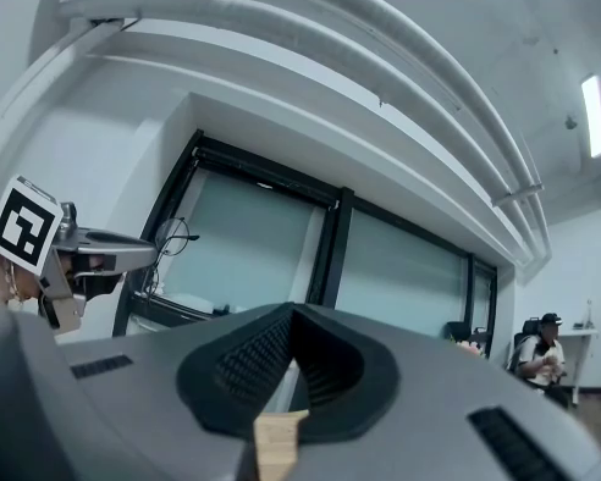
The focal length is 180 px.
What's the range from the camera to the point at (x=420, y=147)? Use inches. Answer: roughly 32.4 in
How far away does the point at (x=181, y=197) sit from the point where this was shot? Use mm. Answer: roughly 778 mm
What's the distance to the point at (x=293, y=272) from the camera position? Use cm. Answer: roughly 96.0 cm
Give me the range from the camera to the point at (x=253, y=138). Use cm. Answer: roughly 78.7 cm
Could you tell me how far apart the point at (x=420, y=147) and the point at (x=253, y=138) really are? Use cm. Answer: roughly 89.8 cm
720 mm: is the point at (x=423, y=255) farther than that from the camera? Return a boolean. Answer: true
